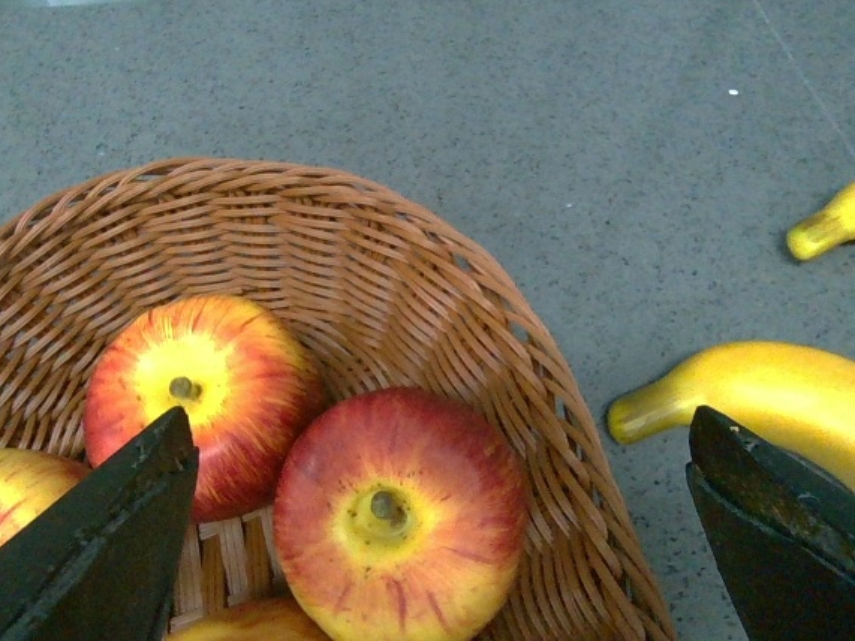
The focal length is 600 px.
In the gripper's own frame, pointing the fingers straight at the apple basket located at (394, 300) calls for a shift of 0.2 centimeters left and 4.7 centimeters down.
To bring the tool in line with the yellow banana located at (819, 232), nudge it right.
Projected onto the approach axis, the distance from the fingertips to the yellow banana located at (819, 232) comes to 16.6 centimeters.
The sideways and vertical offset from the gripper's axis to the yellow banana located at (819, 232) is 19.1 centimeters right and 4.1 centimeters down.
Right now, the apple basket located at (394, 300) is 12.7 centimeters from the gripper tips.
